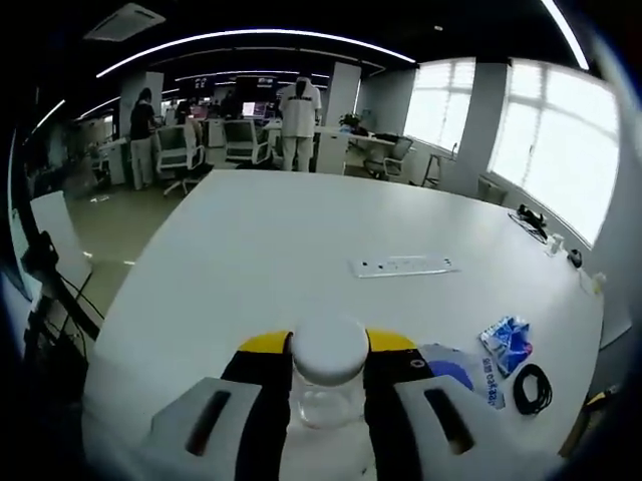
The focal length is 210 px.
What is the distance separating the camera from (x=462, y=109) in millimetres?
2407

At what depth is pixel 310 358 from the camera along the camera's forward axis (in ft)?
0.281

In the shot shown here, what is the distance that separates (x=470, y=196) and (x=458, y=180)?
0.607 ft

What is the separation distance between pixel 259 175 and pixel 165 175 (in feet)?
7.690

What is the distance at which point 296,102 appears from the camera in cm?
206.7

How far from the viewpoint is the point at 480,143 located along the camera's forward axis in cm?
218.1

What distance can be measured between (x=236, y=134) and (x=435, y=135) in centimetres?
328.0

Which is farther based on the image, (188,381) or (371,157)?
(371,157)

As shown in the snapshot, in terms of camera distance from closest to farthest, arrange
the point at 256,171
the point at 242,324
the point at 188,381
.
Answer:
the point at 188,381, the point at 242,324, the point at 256,171

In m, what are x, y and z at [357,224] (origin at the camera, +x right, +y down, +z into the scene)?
(0.078, -0.034, 0.543)

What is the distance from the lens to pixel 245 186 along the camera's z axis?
2.154 ft

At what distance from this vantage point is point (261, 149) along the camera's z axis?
2351 millimetres

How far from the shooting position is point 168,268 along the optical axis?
0.310 meters

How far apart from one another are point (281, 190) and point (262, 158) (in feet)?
6.860

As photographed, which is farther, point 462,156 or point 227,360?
point 462,156

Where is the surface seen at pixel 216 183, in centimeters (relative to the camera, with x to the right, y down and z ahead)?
(-39.1, -19.1, 65.4)

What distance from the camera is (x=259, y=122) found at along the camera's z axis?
248.8cm

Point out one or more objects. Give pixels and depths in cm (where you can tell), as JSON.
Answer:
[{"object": "clear plastic bottle", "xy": [328, 386]}, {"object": "table", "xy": [261, 261], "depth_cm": 37.6}]
